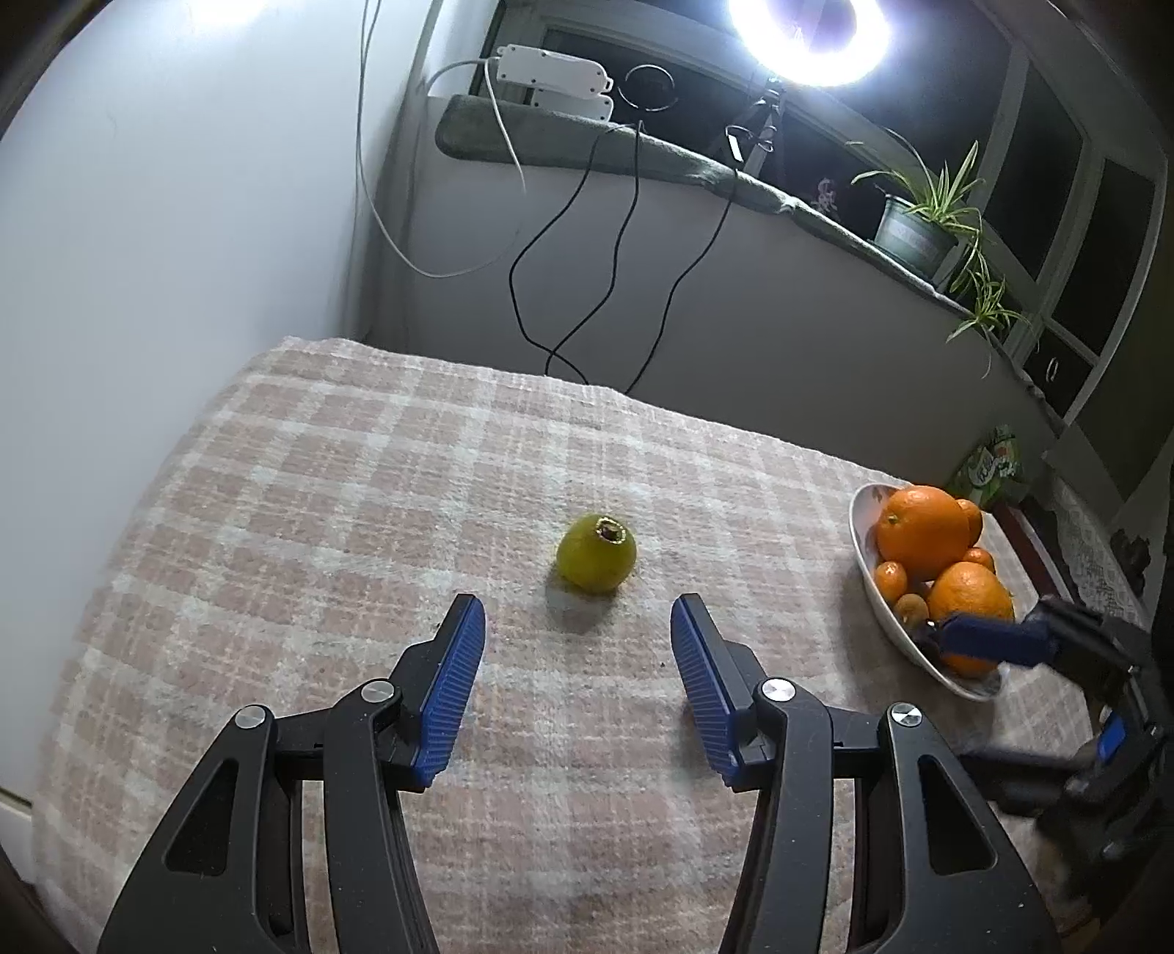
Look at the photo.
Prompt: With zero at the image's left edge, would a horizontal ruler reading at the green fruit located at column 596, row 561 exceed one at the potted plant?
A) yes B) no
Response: B

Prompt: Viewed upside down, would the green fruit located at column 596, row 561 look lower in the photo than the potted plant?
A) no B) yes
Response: A

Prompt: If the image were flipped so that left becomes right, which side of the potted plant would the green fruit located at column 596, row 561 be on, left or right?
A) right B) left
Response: A

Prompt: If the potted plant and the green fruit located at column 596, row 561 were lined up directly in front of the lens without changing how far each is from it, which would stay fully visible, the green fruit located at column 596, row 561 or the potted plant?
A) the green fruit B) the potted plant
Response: A

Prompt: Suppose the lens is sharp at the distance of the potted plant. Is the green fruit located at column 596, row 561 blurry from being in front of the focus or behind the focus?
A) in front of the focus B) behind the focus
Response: A

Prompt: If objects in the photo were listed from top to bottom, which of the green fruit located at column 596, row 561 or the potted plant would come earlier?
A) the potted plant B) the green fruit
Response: A

